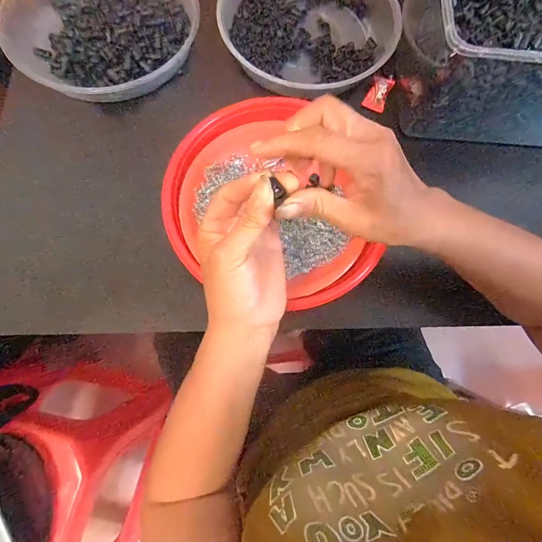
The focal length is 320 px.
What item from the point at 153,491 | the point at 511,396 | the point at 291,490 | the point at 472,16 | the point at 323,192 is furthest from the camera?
the point at 511,396

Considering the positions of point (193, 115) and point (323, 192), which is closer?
point (323, 192)

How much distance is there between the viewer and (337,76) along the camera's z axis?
0.385 metres

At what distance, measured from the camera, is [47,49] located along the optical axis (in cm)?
37.9

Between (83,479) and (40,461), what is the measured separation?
3.02 inches

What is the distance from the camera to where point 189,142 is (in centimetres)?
34.2

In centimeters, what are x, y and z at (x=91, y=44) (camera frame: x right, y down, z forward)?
(-21.8, -27.8, 36.0)

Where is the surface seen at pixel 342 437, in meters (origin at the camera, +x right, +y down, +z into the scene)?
(0.062, 0.143, 0.300)

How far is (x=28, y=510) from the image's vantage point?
551 mm

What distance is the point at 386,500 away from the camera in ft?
0.815

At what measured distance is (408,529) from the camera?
224 mm

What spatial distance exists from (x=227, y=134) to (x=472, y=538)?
377 mm

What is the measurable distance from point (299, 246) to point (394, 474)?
0.667ft

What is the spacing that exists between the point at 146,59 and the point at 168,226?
0.728 feet

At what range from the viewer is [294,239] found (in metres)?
0.334

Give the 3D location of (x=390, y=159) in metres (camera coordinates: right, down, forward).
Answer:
(0.071, -0.068, 0.186)

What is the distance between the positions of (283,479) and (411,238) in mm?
209

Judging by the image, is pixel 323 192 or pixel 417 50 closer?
pixel 323 192

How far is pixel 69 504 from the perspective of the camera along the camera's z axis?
0.570m

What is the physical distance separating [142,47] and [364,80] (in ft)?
0.911

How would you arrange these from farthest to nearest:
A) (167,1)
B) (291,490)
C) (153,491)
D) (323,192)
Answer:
(167,1)
(153,491)
(291,490)
(323,192)

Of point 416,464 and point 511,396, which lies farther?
point 511,396

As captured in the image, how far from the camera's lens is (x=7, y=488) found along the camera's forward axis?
0.543 metres
